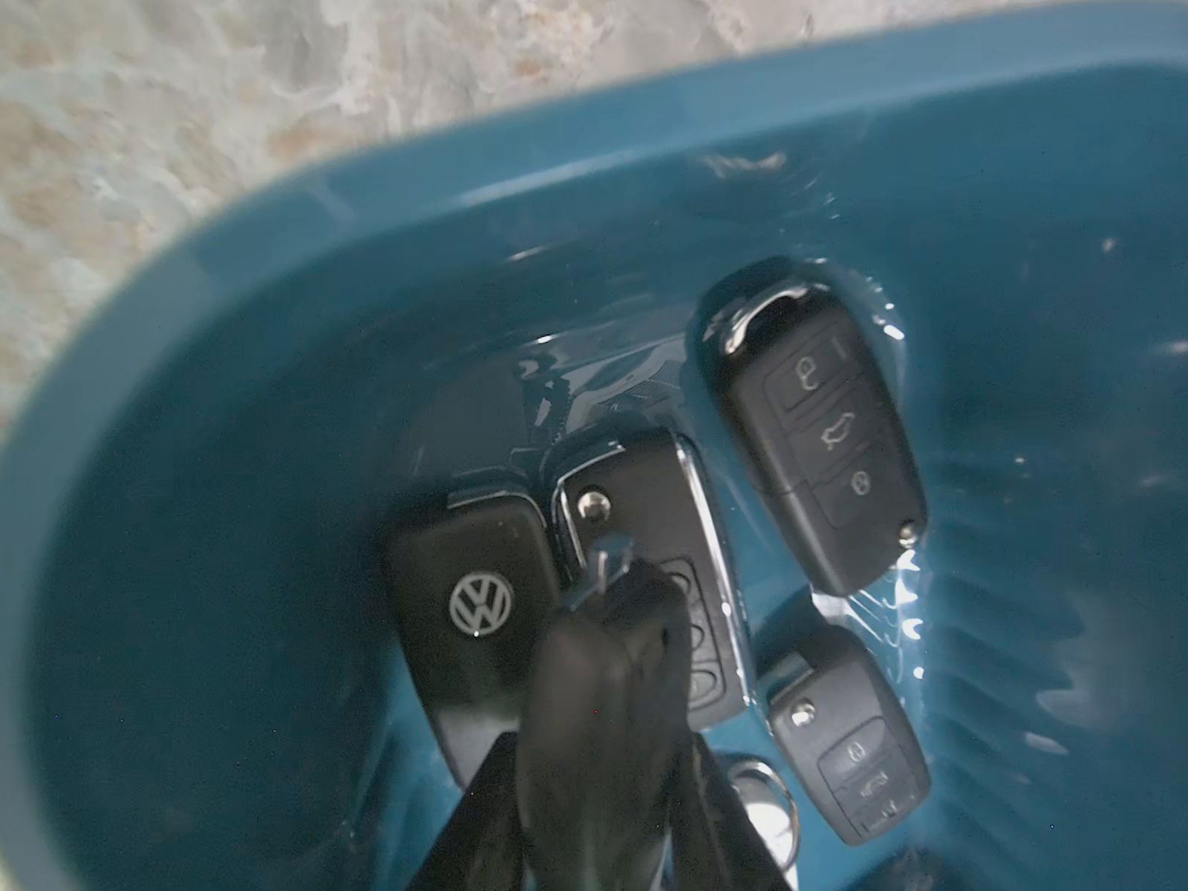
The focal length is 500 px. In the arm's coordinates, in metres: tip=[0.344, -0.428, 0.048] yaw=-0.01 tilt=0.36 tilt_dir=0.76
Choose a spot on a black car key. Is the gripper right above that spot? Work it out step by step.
Black car key: pixel (800, 391)
Spot straight below the gripper: (607, 747)
Error right in the picture: about 0.044 m
Error up in the picture: about 0.061 m
Picture right, in the arm's axes = (cos(yaw), sin(yaw)) = (cos(-0.01), sin(-0.01)) = (1.000, -0.010)
Picture up, in the arm's axes = (-sin(yaw), cos(yaw)) = (0.010, 1.000)
Move = error right * picture right + error up * picture up = 0.044 * (1.000, -0.010) + 0.061 * (0.010, 1.000) = (0.045, 0.061) m
Goal = tip + move = (0.344, -0.428) + (0.045, 0.061) = (0.389, -0.367) m
Distance to move = sqrt(0.045^2 + 0.061^2) = 0.076 m
Lined up (within 0.02 m)? 0.076 >= 0.02, so no
